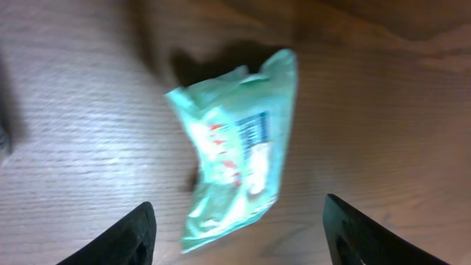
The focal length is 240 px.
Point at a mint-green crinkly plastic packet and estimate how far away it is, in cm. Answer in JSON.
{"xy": [235, 147], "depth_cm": 12.8}
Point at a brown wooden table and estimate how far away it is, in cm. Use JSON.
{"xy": [412, 110], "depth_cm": 22.0}
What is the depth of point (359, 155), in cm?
22.6
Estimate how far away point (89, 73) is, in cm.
11.6
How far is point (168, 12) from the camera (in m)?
0.115
